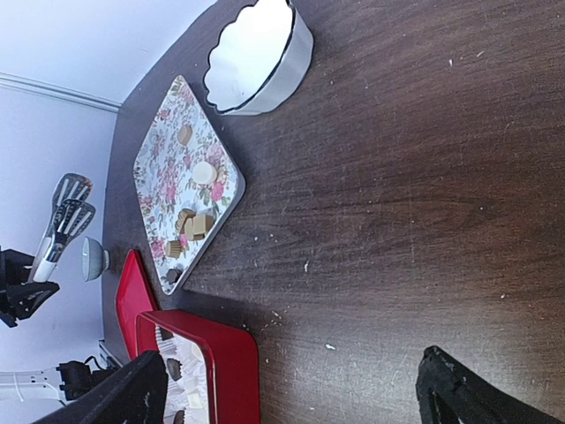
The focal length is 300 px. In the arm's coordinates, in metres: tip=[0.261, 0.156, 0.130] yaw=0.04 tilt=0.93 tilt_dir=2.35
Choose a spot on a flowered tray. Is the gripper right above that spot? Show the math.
Flowered tray: pixel (168, 190)
Spot straight below the gripper: (414, 319)
Error right in the image ~ -0.343 m
Error up in the image ~ 0.162 m
Image right, in the arm's axes = (cos(yaw), sin(yaw)) = (cos(0.04), sin(0.04)) = (0.999, 0.040)
Image up, in the arm's axes = (-sin(yaw), cos(yaw)) = (-0.040, 0.999)
Move = error right * image right + error up * image up = -0.343 * (0.999, 0.040) + 0.162 * (-0.040, 0.999) = (-0.349, 0.148) m
Goal = tip + move = (0.261, 0.156) + (-0.349, 0.148) = (-0.088, 0.304) m
Distance to move = sqrt((-0.349)**2 + 0.148**2) = 0.379 m
Lined up (within 0.02 m)? 0.379 >= 0.02, so no
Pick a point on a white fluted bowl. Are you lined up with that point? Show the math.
White fluted bowl: pixel (259, 59)
Spot straight below the gripper: (414, 319)
Error right in the image ~ -0.132 m
Error up in the image ~ 0.271 m
Image right, in the arm's axes = (cos(yaw), sin(yaw)) = (cos(0.04), sin(0.04)) = (0.999, 0.040)
Image up, in the arm's axes = (-sin(yaw), cos(yaw)) = (-0.040, 0.999)
Move = error right * image right + error up * image up = -0.132 * (0.999, 0.040) + 0.271 * (-0.040, 0.999) = (-0.143, 0.265) m
Goal = tip + move = (0.261, 0.156) + (-0.143, 0.265) = (0.118, 0.421) m
Distance to move = sqrt((-0.143)**2 + 0.265**2) = 0.301 m
Lined up (within 0.02 m)? 0.301 >= 0.02, so no
